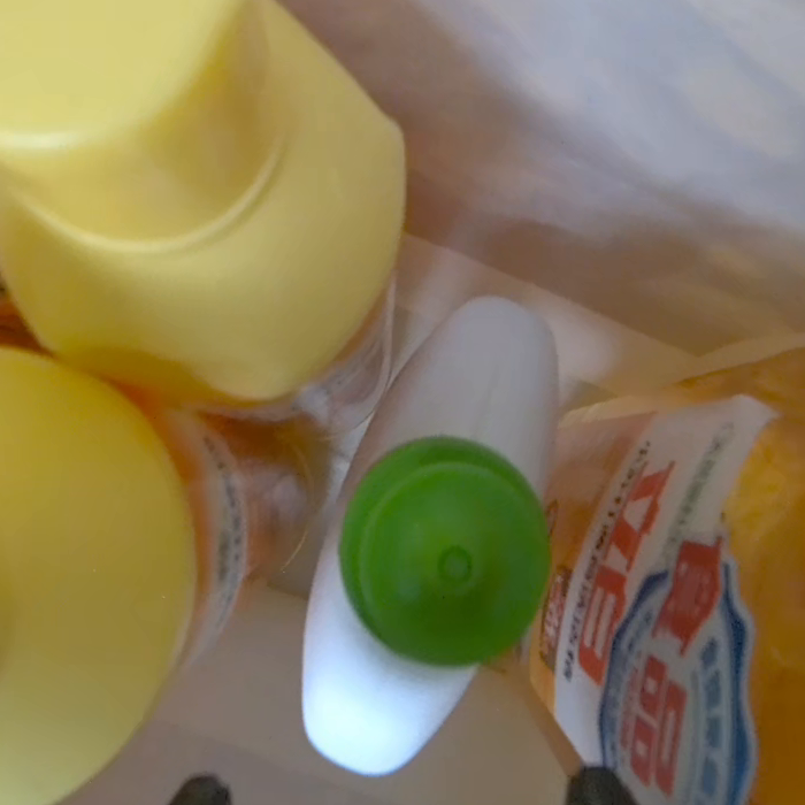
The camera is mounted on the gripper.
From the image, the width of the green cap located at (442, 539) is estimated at 2.7 centimetres.
